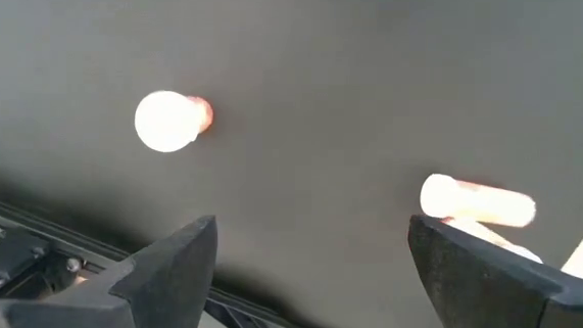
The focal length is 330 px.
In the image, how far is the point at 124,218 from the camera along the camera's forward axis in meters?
0.219

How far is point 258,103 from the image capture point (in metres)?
0.208

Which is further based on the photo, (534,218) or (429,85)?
(534,218)

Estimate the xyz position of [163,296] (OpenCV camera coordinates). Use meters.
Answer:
(-0.027, 0.028, 0.068)

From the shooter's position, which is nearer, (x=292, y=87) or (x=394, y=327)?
(x=292, y=87)

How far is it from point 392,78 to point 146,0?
0.508 feet

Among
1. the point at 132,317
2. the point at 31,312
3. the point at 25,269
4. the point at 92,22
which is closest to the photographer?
the point at 31,312

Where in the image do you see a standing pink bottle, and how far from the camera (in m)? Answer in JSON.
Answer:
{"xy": [169, 119], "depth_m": 0.143}

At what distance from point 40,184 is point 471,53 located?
0.948 ft

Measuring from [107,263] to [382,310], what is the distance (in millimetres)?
194

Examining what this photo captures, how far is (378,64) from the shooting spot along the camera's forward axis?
207 millimetres

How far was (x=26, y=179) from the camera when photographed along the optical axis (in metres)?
0.209

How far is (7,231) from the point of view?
17.5cm

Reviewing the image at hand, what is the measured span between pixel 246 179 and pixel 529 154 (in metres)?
0.191

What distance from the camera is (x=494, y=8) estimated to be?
204 millimetres

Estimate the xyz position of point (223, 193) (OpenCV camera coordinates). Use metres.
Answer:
(-0.046, 0.020, 0.219)

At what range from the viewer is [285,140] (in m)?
0.214

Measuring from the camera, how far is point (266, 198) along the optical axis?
22.2 centimetres
